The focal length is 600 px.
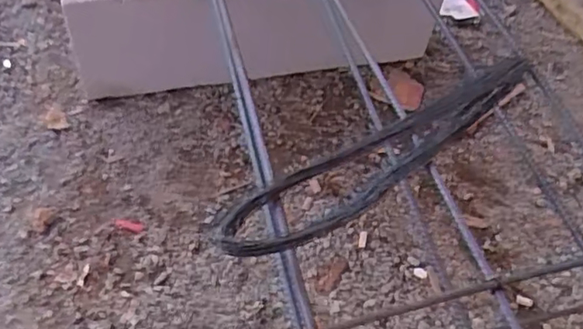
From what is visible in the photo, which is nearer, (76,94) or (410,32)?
(76,94)

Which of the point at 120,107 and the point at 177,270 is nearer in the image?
the point at 177,270

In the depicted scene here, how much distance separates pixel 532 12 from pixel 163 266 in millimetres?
910

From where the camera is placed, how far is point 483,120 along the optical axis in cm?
102.4

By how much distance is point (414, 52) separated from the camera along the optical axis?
1.109m

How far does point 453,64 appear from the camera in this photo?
43.97 inches

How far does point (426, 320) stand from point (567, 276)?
0.223 metres

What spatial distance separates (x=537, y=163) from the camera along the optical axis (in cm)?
97.8

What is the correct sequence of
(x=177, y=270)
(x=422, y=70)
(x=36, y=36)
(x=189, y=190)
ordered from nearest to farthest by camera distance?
(x=177, y=270)
(x=189, y=190)
(x=36, y=36)
(x=422, y=70)

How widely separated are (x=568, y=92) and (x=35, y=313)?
94.4 cm

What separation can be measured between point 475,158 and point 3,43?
79.1 cm

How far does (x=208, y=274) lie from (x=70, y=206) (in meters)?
0.221

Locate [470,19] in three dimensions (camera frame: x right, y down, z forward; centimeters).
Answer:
(35.6, -28.9, 119.7)

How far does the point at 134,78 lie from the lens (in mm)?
951

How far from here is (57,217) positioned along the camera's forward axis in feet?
2.689

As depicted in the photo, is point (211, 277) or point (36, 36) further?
point (36, 36)

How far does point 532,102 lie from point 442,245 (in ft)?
1.228

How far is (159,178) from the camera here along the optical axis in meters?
0.889

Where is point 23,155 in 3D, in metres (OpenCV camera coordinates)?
(-0.388, -0.013, 0.872)

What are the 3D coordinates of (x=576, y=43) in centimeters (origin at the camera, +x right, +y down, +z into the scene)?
(55.5, -23.5, 117.3)

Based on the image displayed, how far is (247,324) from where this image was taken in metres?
0.756

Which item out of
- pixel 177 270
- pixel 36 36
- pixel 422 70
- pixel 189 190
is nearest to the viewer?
pixel 177 270

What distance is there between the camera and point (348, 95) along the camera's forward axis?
1045 millimetres
